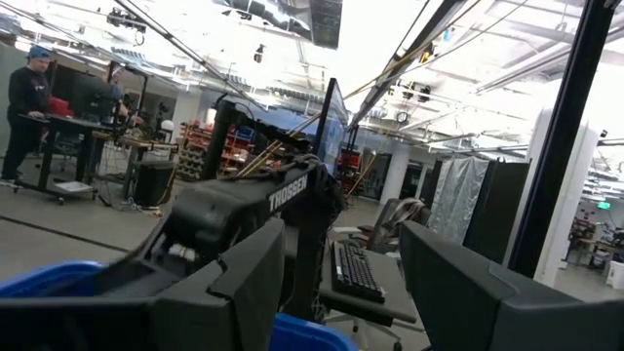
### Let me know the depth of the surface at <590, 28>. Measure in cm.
50.9 cm

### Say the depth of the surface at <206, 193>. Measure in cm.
27.3 cm

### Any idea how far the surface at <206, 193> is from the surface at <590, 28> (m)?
0.645 m

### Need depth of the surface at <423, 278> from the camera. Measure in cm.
8.7 cm

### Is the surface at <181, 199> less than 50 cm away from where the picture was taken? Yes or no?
yes

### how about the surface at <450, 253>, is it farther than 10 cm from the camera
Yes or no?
no

